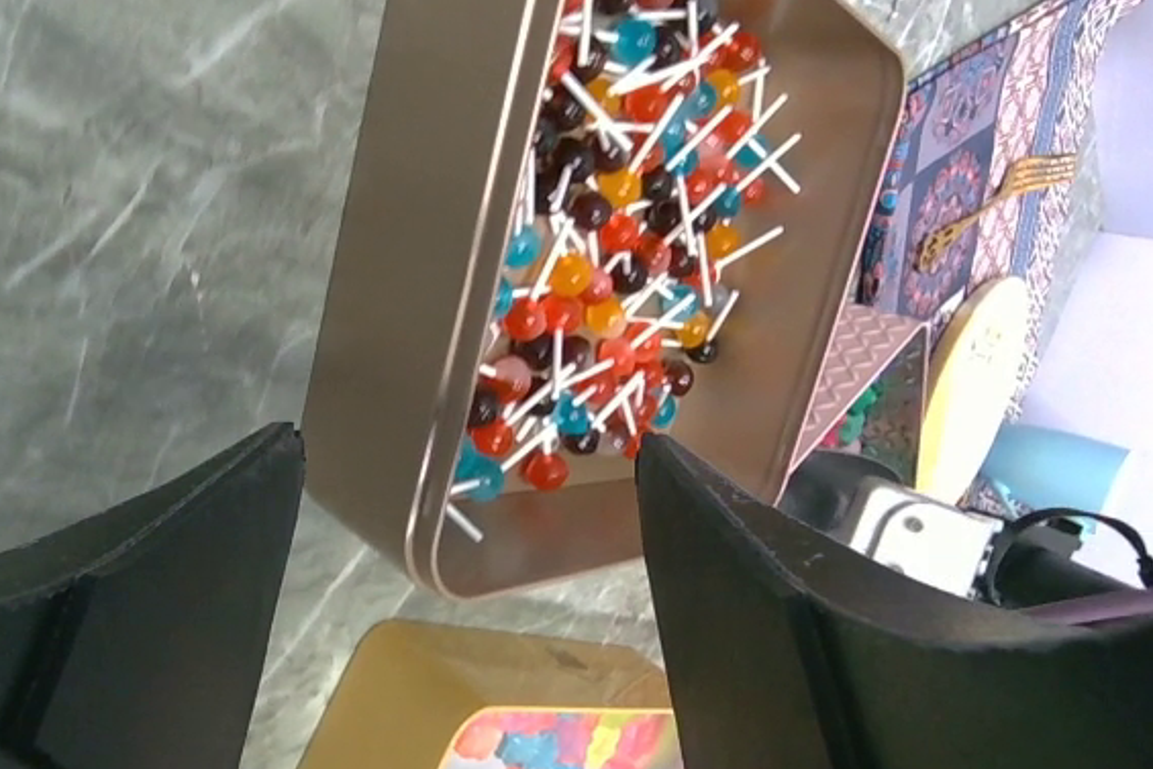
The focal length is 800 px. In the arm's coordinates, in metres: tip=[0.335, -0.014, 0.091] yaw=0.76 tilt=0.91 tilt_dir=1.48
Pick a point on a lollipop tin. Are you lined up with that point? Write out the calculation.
Lollipop tin: pixel (403, 368)
Spot straight below the gripper: (261, 343)
Error right in the image: about 0.016 m
Error up in the image: about 0.000 m
Image right, in the arm's axes = (cos(yaw), sin(yaw)) = (cos(0.76), sin(0.76)) = (0.725, 0.689)
Image up, in the arm's axes = (-sin(yaw), cos(yaw)) = (-0.689, 0.725)
Move = error right * image right + error up * image up = 0.016 * (0.725, 0.689) + 0.000 * (-0.689, 0.725) = (0.012, 0.011) m
New position = tip + move = (0.335, -0.014) + (0.012, 0.011) = (0.347, -0.003) m
Distance to move = sqrt(0.012^2 + 0.011^2) = 0.016 m
Lined up (within 0.02 m)? 0.016 < 0.02, so yes
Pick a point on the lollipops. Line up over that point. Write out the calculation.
Lollipops: pixel (637, 245)
Spot straight below the gripper: (261, 343)
Error right in the image: about 0.143 m
Error up in the image: about 0.007 m
Image right, in the arm's axes = (cos(yaw), sin(yaw)) = (cos(0.76), sin(0.76)) = (0.725, 0.689)
Image up, in the arm's axes = (-sin(yaw), cos(yaw)) = (-0.689, 0.725)
Move = error right * image right + error up * image up = 0.143 * (0.725, 0.689) + 0.007 * (-0.689, 0.725) = (0.099, 0.104) m
New position = tip + move = (0.335, -0.014) + (0.099, 0.104) = (0.434, 0.090) m
Distance to move = sqrt(0.099^2 + 0.104^2) = 0.144 m
Lined up already (within 0.02 m)? 0.144 >= 0.02, so no
